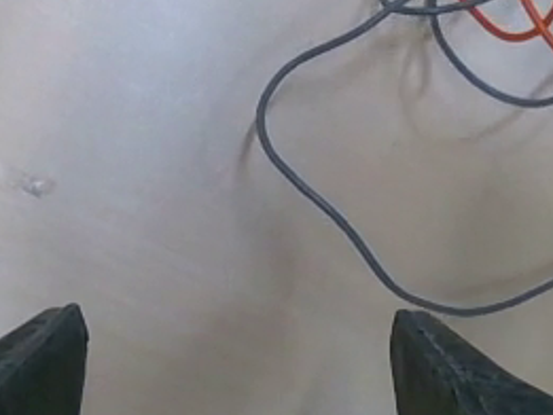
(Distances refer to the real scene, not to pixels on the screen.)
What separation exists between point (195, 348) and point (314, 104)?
6.6 cm

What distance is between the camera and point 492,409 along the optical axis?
0.095 meters

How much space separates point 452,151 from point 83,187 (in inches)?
3.60

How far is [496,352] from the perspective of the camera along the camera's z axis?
21.0 centimetres

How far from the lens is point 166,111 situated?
198 mm

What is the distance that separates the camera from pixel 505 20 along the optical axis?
0.215 metres

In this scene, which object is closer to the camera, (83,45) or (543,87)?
(83,45)

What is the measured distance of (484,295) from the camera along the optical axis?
0.689 feet

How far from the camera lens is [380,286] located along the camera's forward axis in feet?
0.673

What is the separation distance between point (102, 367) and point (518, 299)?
0.344 feet

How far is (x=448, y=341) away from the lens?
0.122 metres

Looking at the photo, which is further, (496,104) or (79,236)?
(496,104)

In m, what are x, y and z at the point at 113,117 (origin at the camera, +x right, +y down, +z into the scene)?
(-0.038, -0.021, 0.196)

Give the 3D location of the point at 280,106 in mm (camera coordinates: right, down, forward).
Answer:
(1, -24, 203)

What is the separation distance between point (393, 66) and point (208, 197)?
0.057m

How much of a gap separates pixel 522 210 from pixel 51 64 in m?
0.122

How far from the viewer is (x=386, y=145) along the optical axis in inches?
8.17

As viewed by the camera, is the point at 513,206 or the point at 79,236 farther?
the point at 513,206

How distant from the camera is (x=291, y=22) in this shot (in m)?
0.205

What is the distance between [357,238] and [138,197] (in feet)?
0.177

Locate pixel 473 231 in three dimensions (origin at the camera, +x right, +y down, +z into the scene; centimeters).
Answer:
(5.0, 0.6, 21.0)
